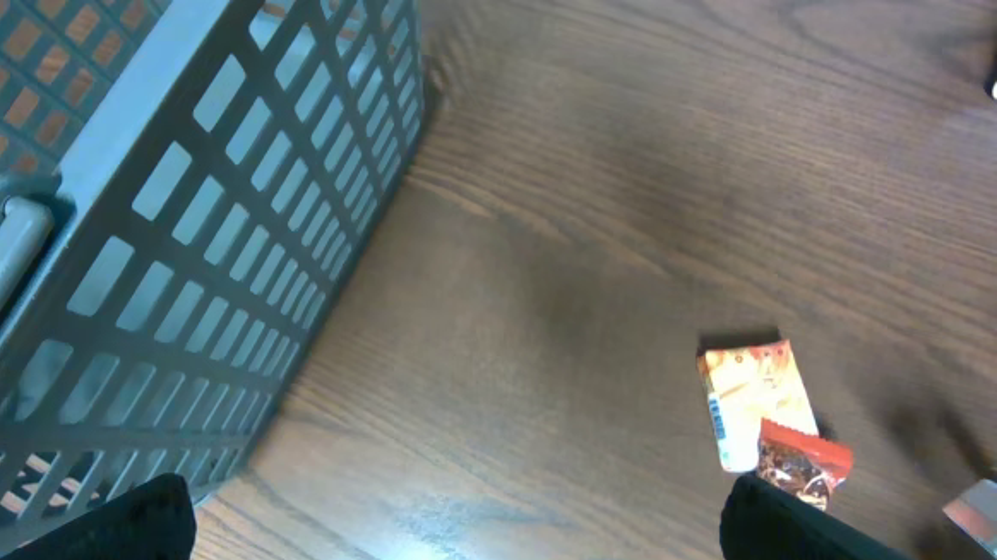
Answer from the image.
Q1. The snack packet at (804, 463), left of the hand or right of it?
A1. Right.

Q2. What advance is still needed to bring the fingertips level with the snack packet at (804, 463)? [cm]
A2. 18.2 cm.

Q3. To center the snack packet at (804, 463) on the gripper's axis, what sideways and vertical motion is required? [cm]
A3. Right: 20.7 cm / down: 15.2 cm.

